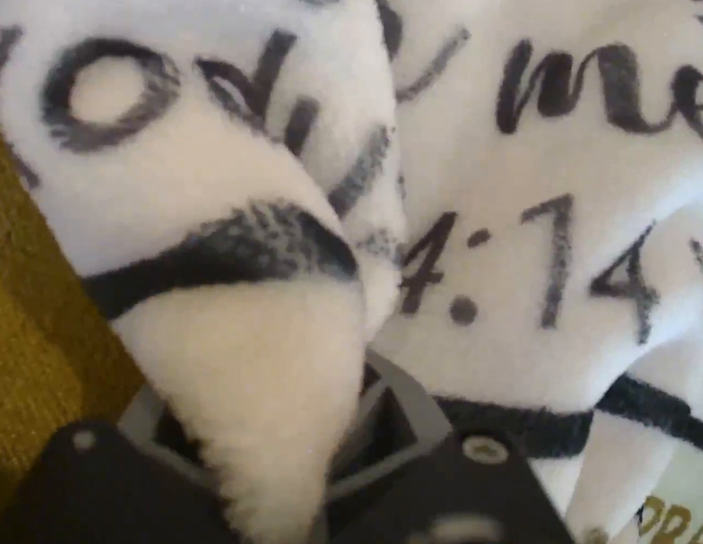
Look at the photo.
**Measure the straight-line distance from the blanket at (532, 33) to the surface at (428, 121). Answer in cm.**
4.0

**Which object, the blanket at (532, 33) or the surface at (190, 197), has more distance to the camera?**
blanket at (532, 33)

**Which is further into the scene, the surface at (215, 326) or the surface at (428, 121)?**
surface at (428, 121)

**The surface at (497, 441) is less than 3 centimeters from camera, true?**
nope

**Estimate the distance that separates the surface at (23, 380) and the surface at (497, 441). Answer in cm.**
10.1

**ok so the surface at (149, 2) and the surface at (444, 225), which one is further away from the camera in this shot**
surface at (444, 225)

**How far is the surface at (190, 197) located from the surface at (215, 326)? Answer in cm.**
2.0

